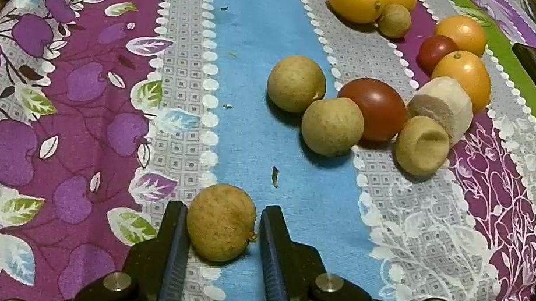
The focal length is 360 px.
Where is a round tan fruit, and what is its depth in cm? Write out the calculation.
Pixel: (295, 80)
Edges: (271, 100), (318, 66)
Span in pixels = √((318 − 271)² + (100 − 66)²) = 58 px
Real span ≈ 2.5 cm
Depth = focal length × real span / span in pixels = 360 × 2.5 / 58 = 15.5 cm
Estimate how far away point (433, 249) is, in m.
0.12
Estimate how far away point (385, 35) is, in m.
0.22
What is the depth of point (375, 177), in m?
0.14
